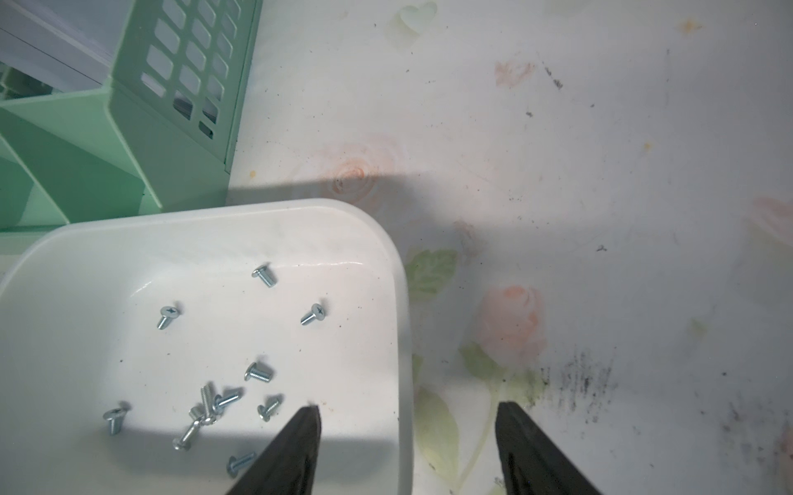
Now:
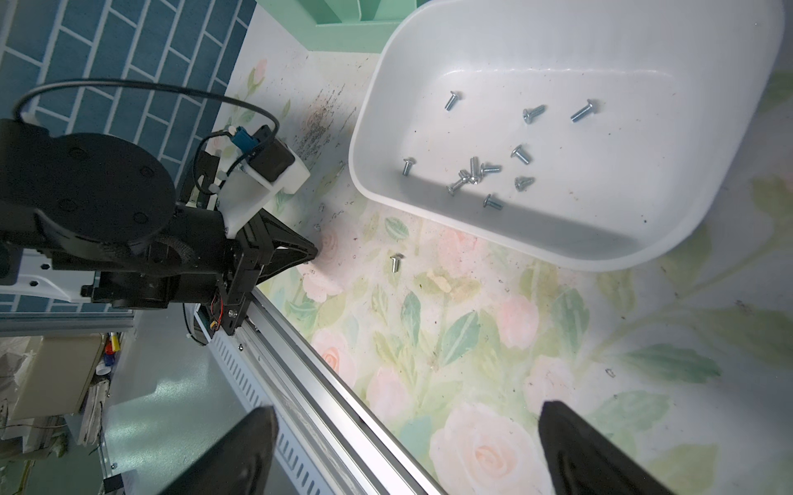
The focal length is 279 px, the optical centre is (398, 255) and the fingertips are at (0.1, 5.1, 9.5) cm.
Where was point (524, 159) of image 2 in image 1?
[263, 378]
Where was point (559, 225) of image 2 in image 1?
[324, 451]
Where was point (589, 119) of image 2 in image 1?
[317, 322]
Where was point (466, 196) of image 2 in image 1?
[208, 442]
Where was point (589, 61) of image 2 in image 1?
[297, 256]
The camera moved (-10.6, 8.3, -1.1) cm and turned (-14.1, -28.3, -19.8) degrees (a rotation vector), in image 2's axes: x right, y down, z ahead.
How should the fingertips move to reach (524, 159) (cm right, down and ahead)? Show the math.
Same point in image 1: (263, 378)
Lens distortion: small
Corrected for the turn = (263, 378) rotated by (14.1, 28.3, 19.8) degrees = (395, 272)
Parallax in x = 395 - 524 = -129 px
Pixels from centre = 395 - 398 = -3 px
Depth = (focal length * move right - pixels from centre * move ahead) / parallax = (279 * (-10.6) - (-3) * (-1.1)) / (-129) = (-2957.4 - 3.3) / (-129) = -2960.7 / (-129) = 23.0 cm
Right of the camera ≈ 10.3 cm
Down from the camera ≈ -7.3 cm
From the fingertips = (right, down, depth) - fingertips = (10.3, -7.3, 23.0) - (0.1, 5.1, 9.5) = (10.2, -12.4, 13.5) cm
Between the fingers? no
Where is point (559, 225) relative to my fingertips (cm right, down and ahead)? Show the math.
Same point in image 1: (324, 451)
Lens distortion: small
Corrected for the turn = (324, 451) rotated by (14.1, 28.3, 19.8) degrees = (421, 348)
Parallax in x = 421 - 559 = -138 px
Pixels from centre = 421 - 398 = 23 px
Depth = (focal length * move right - pixels from centre * move ahead) / parallax = (279 * (-10.6) - 23 * (-1.1)) / (-138) = (-2957.4 - (-25.3)) / (-138) = -2932.1 / (-138) = 21.2 cm
Right of the camera ≈ 12.2 cm
Down from the camera ≈ -2.1 cm
From the fingertips = (right, down, depth) - fingertips = (12.2, -2.1, 21.2) - (0.1, 5.1, 9.5) = (12.1, -7.2, 11.7) cm
Between the fingers? no
